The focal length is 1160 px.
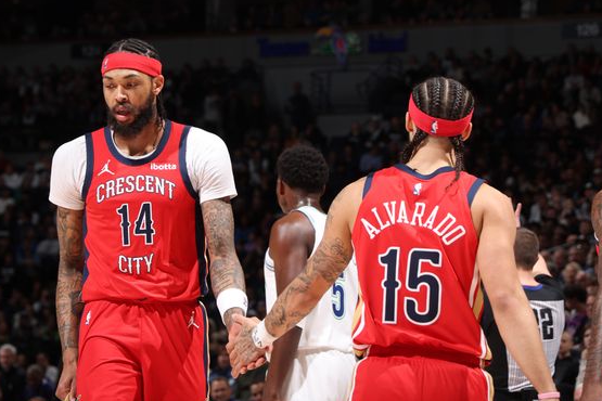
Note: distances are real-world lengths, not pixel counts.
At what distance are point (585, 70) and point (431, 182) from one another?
18.0 metres

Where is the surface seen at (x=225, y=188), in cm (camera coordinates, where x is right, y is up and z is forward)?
(-34, 6, 523)

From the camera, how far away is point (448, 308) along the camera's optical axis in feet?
13.2

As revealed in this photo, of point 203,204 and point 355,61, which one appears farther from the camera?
point 355,61

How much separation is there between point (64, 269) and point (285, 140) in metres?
16.6

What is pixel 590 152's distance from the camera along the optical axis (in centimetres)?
1823

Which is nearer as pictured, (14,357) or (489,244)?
(489,244)

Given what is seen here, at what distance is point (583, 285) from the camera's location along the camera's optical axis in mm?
11656

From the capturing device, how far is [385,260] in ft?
13.3

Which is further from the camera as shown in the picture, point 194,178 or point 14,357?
point 14,357

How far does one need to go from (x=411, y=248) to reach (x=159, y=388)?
1522 mm

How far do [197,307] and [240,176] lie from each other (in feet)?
48.7

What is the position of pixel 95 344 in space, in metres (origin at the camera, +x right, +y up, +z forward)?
(-0.88, -0.62, 4.97)

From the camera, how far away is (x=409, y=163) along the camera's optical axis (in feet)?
14.1

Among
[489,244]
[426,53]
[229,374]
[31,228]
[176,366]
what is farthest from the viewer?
[426,53]

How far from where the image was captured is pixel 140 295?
501 centimetres

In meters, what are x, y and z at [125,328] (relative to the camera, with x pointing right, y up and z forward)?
(-0.75, -0.55, 4.99)

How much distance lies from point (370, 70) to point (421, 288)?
21.8m

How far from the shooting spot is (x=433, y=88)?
4272 mm

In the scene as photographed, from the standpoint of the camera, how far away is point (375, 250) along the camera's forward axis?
4072 mm

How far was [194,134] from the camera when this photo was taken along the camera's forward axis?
17.4 ft

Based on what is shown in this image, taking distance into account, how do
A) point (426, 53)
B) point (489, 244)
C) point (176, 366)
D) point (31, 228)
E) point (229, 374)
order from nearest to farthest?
point (489, 244) < point (176, 366) < point (229, 374) < point (31, 228) < point (426, 53)

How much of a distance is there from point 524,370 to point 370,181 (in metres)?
0.84
